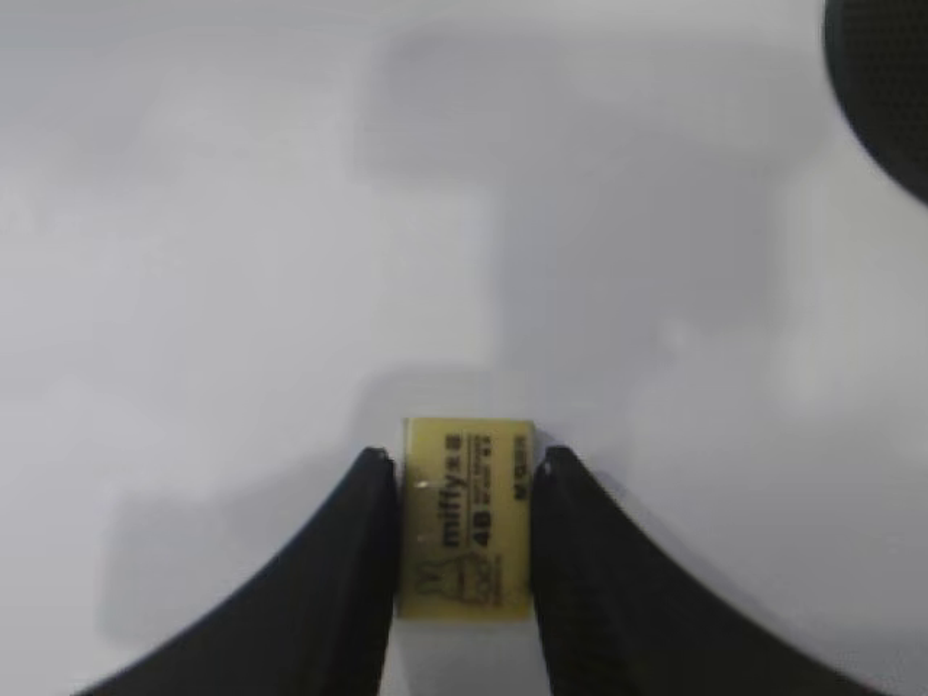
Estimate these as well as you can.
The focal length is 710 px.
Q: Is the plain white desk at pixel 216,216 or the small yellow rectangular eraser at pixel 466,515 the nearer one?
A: small yellow rectangular eraser
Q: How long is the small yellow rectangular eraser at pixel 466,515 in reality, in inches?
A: 1.2
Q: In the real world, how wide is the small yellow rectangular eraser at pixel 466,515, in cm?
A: 1.9
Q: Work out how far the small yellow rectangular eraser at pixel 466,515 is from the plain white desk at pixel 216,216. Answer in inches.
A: 2.8
